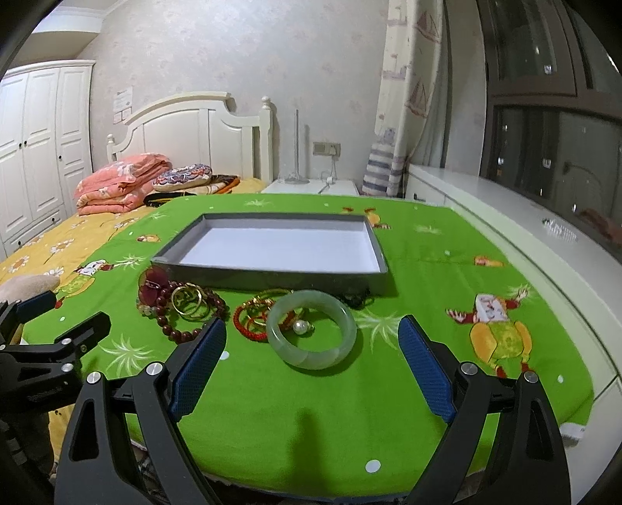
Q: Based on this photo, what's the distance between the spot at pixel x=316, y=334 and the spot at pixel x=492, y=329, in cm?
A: 19.8 cm.
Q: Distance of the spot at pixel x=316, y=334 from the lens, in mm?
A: 218 mm.
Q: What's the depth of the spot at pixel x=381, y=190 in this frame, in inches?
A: 45.7 in.
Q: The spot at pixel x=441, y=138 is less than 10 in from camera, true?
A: No.
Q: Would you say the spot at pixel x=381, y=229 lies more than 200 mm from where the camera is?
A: Yes.
